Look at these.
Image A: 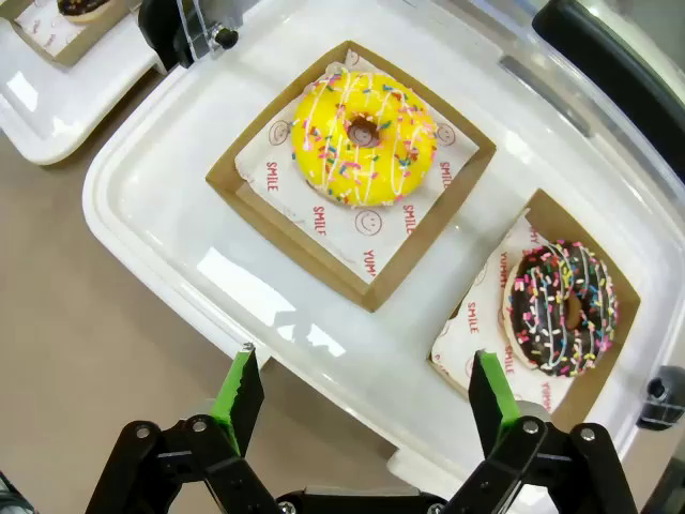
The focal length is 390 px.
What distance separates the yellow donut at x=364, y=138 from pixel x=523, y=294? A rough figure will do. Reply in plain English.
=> Measured point to point, the yellow donut at x=364, y=138 and pixel x=523, y=294 are 14 centimeters apart.
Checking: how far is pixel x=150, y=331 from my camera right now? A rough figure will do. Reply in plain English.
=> The camera sees pixel x=150, y=331 at a depth of 24 centimeters.
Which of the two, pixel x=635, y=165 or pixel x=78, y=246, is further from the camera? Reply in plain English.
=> Comparing pixel x=635, y=165 with pixel x=78, y=246, the object at greater depth is pixel x=635, y=165.
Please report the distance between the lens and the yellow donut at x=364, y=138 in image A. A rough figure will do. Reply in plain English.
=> The range from the camera to the yellow donut at x=364, y=138 in image A is 25 centimeters.
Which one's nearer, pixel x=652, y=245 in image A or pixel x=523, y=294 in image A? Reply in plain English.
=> Between pixel x=652, y=245 in image A and pixel x=523, y=294 in image A, the one that comes first in depth is pixel x=523, y=294 in image A.
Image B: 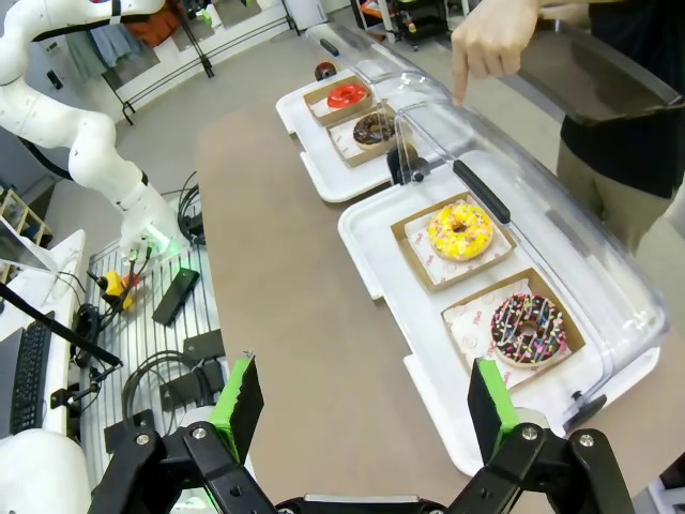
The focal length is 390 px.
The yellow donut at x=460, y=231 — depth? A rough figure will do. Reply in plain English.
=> Relative to the camera, the yellow donut at x=460, y=231 sits at a depth of 56 centimeters.
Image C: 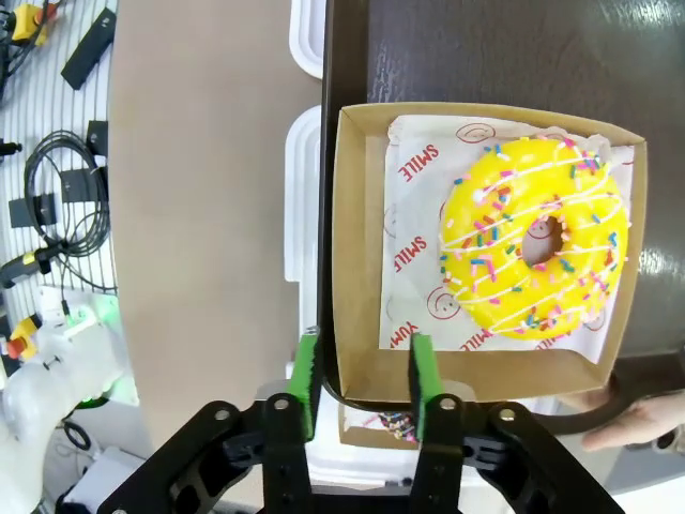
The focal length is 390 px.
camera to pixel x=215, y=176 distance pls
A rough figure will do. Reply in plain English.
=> The camera is separated from pixel x=215, y=176 by 41 centimeters.
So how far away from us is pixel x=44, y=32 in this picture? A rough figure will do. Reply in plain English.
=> Pixel x=44, y=32 has a depth from the camera of 49 centimeters.
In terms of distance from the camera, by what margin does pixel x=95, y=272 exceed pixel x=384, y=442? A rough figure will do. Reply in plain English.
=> Compared with pixel x=384, y=442, pixel x=95, y=272 is farther from the lens by 18 centimeters.
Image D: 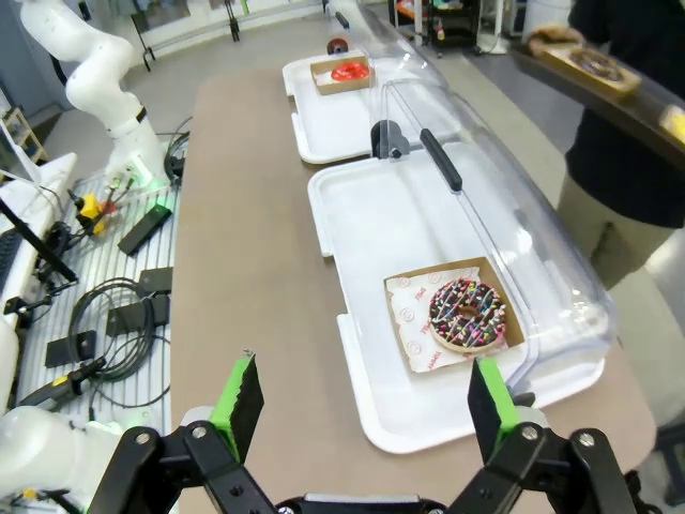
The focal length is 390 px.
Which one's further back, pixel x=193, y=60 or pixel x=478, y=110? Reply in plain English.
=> Comparing pixel x=193, y=60 with pixel x=478, y=110, the object at greater depth is pixel x=193, y=60.
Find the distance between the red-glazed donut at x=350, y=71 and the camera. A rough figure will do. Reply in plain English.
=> The picture puts the red-glazed donut at x=350, y=71 at a depth of 83 centimeters.
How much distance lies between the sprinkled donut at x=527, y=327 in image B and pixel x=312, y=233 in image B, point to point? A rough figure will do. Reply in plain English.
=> The segment joining the sprinkled donut at x=527, y=327 in image B and pixel x=312, y=233 in image B has a length of 38 centimeters.
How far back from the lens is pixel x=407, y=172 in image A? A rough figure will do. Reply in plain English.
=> The camera sees pixel x=407, y=172 in image A at a depth of 23 centimeters.
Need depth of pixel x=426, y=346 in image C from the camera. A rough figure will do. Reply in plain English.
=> Seen from the camera, pixel x=426, y=346 in image C lies at a depth of 14 centimeters.
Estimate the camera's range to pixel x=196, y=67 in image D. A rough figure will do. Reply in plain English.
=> The camera sees pixel x=196, y=67 in image D at a depth of 314 centimeters.
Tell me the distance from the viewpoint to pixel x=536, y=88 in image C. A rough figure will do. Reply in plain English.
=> Seen from the camera, pixel x=536, y=88 in image C lies at a depth of 21 centimeters.
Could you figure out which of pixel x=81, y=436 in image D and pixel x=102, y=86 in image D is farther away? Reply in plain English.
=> Comparing how far pixel x=81, y=436 in image D and pixel x=102, y=86 in image D are from the camera, the farther is pixel x=102, y=86 in image D.
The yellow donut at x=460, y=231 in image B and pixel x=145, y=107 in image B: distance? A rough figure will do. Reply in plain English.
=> Pixel x=145, y=107 in image B lies at a distance from the yellow donut at x=460, y=231 in image B of about 423 centimeters.
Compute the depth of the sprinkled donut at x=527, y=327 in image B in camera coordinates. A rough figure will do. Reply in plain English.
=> The sprinkled donut at x=527, y=327 in image B appears at a camera distance of 43 centimeters.
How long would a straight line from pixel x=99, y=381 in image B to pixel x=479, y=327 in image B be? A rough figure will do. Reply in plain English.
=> A straight line from pixel x=99, y=381 in image B to pixel x=479, y=327 in image B would be 79 centimeters long.
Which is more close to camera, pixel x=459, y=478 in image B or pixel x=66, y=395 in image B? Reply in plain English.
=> Of pixel x=459, y=478 in image B and pixel x=66, y=395 in image B, the lower depth value goes to pixel x=459, y=478 in image B.
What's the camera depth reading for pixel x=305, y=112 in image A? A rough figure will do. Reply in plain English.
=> The z-distance from the camera to pixel x=305, y=112 in image A is 23 centimeters.
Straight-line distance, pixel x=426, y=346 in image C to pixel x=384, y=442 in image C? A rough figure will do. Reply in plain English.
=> The 3D distance between pixel x=426, y=346 in image C and pixel x=384, y=442 in image C comes to 35 centimeters.
